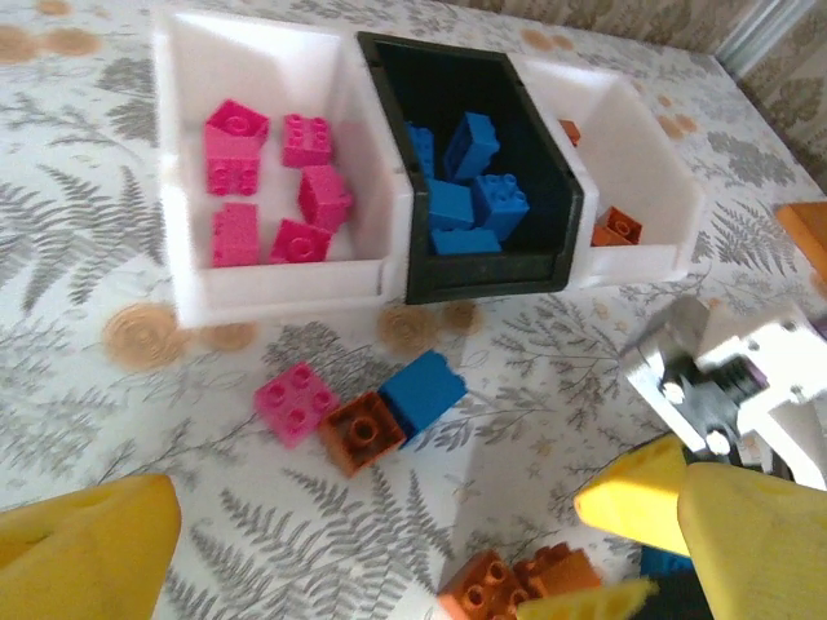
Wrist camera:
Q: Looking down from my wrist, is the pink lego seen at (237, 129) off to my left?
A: Yes
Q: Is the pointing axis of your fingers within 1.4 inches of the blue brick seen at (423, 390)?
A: No
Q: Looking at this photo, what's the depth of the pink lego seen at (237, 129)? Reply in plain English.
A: Estimated at 12.7 inches.
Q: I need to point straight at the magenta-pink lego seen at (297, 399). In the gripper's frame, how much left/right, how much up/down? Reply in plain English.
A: It's 2.5 inches to the left and 3.1 inches down in the gripper's frame.
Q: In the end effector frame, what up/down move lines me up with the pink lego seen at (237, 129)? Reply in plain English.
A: Around 1.4 inches up, I think.
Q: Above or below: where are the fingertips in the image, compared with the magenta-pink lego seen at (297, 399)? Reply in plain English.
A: In the image, the fingertips are below the magenta-pink lego seen at (297, 399).
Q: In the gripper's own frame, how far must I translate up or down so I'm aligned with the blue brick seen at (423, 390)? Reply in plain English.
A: The TCP, moving up or down in gripper coordinates to center on the blue brick seen at (423, 390), needs to go 3.2 inches down.
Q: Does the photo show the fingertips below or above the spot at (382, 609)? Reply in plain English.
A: The fingertips appear above the spot at (382, 609) in the photo.
